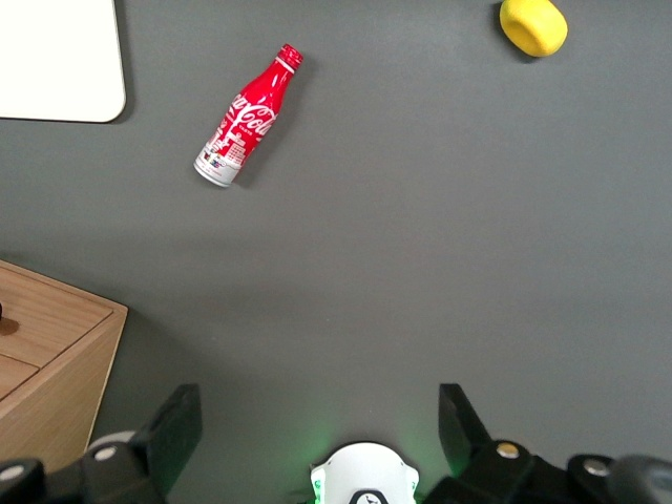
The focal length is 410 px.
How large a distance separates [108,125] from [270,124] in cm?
21.9

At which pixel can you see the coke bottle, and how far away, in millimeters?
(248, 116), 474 millimeters

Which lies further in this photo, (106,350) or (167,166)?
(106,350)

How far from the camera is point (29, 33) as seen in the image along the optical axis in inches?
19.21

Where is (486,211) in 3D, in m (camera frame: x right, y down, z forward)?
(0.204, -0.057, 0.566)

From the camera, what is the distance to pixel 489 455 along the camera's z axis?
0.094 metres

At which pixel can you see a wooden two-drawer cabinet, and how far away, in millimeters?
[47, 361], 446 millimeters

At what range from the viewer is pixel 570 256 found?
1.934 ft

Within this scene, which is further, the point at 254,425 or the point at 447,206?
the point at 254,425

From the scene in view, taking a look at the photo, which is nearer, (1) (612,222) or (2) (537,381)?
(1) (612,222)

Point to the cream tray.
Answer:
(58, 63)

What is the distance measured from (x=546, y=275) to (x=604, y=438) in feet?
1.121

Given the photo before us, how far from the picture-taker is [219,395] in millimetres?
657

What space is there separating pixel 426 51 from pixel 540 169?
0.719 feet

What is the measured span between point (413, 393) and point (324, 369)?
151mm

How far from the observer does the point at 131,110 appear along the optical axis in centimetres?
51.8

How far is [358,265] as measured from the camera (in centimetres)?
58.9

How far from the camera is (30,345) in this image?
0.455 meters

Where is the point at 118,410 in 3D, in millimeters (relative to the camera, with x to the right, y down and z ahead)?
(-369, 261, 664)

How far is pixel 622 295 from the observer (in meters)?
0.611
